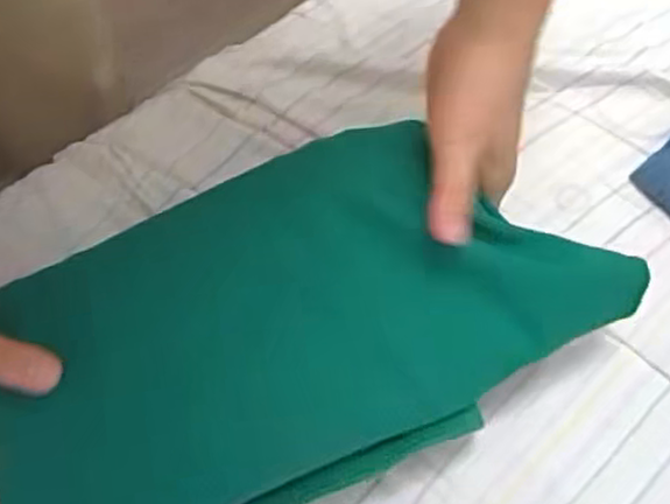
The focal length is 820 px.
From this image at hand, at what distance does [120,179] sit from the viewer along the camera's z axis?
491 mm

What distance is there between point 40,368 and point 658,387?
0.331 meters

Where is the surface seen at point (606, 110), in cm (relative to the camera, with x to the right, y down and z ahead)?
(17.5, -9.3, 55.2)

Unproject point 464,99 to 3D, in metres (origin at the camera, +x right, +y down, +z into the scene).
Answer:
(0.060, -0.072, 0.391)

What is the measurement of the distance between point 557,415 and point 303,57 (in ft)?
0.903

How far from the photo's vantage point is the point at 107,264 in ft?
1.387

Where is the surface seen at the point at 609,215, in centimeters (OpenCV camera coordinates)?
(16.5, -2.3, 51.7)

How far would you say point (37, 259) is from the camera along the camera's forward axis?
470 mm

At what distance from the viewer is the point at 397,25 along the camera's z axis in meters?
0.572

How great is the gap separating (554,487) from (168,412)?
0.207m

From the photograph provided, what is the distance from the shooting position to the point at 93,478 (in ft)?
1.210

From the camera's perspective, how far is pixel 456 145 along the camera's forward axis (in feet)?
1.283

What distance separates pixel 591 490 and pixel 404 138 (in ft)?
0.683

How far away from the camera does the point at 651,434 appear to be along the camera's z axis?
0.463 metres

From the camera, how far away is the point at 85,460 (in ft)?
1.215

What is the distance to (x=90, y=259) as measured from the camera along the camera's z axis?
1.393 feet

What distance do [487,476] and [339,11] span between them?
12.89 inches
